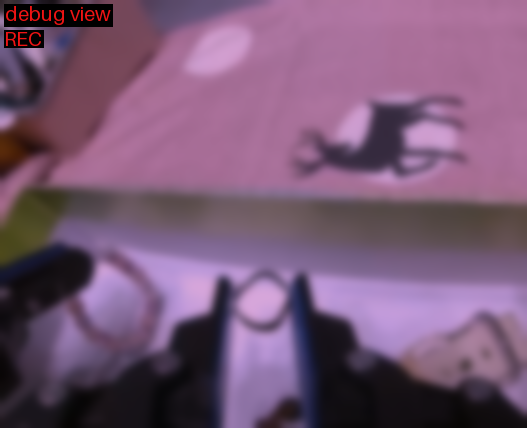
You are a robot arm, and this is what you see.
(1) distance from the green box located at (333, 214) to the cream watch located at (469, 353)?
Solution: Around 6.6 cm.
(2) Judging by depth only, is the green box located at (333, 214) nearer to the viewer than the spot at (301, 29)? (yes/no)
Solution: yes
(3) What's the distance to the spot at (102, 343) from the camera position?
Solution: Maybe 18.3 cm.
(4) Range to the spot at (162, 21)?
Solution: Maybe 144.0 cm.
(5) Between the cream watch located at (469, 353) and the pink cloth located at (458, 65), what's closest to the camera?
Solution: The nearer one is the cream watch.
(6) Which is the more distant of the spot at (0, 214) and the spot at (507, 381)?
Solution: I'd go with the spot at (0, 214).
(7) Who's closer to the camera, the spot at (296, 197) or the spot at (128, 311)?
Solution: That would be the spot at (296, 197).
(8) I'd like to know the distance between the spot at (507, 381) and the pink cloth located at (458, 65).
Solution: Around 21.7 cm.
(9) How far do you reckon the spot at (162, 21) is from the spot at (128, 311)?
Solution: Somewhere around 154.2 cm.
